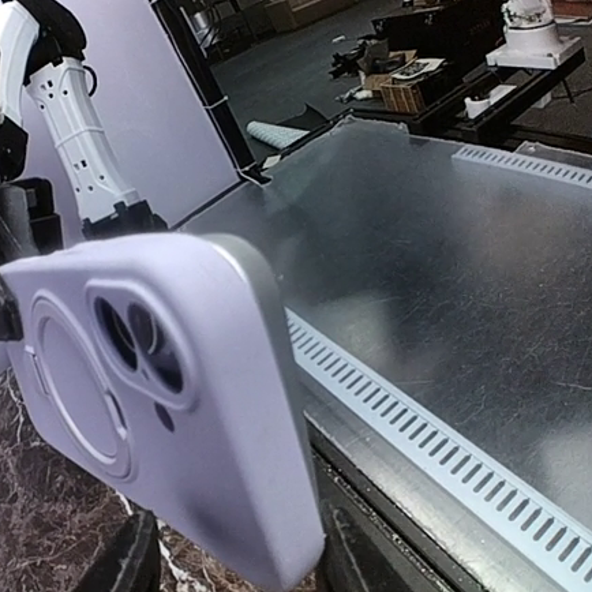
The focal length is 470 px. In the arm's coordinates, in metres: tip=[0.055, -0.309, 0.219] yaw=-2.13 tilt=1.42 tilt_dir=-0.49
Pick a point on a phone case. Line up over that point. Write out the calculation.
Phone case: pixel (154, 368)
Where the gripper would land: (238, 530)
Offset right in the picture ≈ 0.004 m
Offset up in the picture ≈ 0.008 m
Picture right, in the arm's axes = (cos(yaw), sin(yaw)) = (cos(-2.13), sin(-2.13)) = (-0.531, -0.848)
Picture up, in the arm's axes = (-sin(yaw), cos(yaw)) = (0.848, -0.531)
Move = offset right × picture right + offset up × picture up = 0.004 × (-0.531, -0.848) + 0.008 × (0.848, -0.531) = (0.005, -0.008) m
Target = tip + move = (0.055, -0.309) + (0.005, -0.008) = (0.060, -0.317) m
Length of the move = √(0.005² + (-0.008)²) = 0.009 m
Lined up already (within 0.02 m)? 0.009 < 0.02, so yes
